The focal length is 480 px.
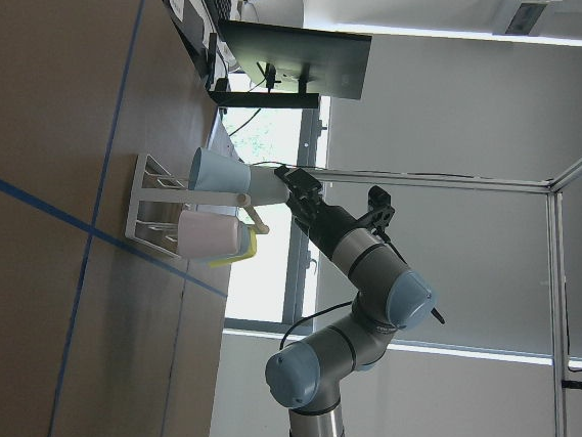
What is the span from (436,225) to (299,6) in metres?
1.324

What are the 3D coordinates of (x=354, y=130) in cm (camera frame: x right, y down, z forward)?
(36.2, -50.3, 272.1)

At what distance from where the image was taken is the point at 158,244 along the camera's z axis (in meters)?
0.822

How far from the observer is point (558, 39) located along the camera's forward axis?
2.697 meters

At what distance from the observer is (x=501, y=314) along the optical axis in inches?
95.08

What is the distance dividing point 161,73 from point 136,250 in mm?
295

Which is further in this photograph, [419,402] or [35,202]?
[419,402]

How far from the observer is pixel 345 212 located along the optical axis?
706 millimetres

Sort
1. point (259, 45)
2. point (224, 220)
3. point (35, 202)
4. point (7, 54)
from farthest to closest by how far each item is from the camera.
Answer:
point (259, 45)
point (224, 220)
point (35, 202)
point (7, 54)

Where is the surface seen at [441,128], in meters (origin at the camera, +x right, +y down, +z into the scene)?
(0.846, -0.507, 2.680)

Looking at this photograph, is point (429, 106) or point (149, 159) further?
point (429, 106)

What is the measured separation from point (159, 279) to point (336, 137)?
2.026 meters

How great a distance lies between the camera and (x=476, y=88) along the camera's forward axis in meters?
2.711

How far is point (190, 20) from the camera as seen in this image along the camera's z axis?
3.321 ft

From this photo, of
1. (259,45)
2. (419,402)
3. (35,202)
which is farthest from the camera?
(419,402)

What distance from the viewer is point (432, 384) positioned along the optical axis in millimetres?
2278

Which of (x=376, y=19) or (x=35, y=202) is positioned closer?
(x=35, y=202)

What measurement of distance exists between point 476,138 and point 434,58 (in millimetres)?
534

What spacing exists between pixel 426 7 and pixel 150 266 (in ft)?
7.583

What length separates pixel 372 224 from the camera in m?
0.707

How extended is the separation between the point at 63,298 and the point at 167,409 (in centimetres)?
47.1

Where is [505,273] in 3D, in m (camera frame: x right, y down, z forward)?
(1.113, 0.286, 2.457)

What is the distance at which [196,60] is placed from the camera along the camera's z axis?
3.782 ft
